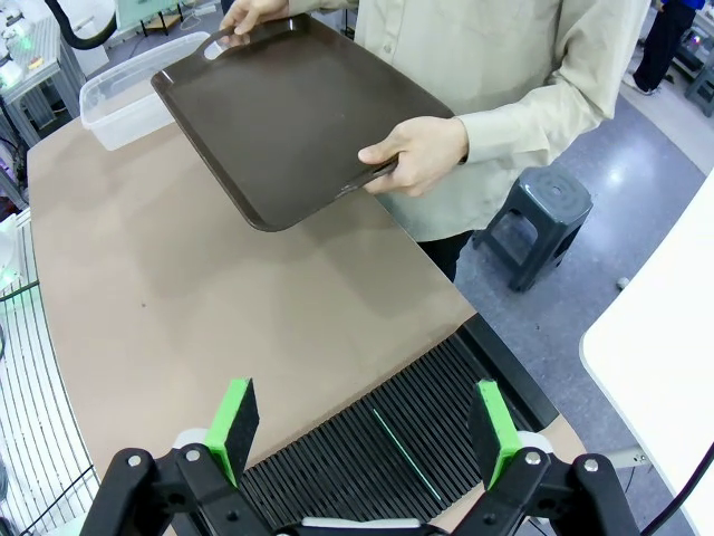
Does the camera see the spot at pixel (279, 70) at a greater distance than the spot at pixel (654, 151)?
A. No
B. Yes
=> A. No
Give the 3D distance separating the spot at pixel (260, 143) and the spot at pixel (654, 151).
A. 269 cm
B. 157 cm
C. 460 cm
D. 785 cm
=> A. 269 cm
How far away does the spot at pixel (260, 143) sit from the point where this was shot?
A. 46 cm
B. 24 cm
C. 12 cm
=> A. 46 cm
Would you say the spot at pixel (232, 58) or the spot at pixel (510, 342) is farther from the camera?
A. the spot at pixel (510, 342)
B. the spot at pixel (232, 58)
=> A. the spot at pixel (510, 342)
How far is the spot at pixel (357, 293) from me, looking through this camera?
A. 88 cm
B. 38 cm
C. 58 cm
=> C. 58 cm
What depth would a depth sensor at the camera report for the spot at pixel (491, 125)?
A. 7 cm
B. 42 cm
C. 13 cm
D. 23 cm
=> B. 42 cm
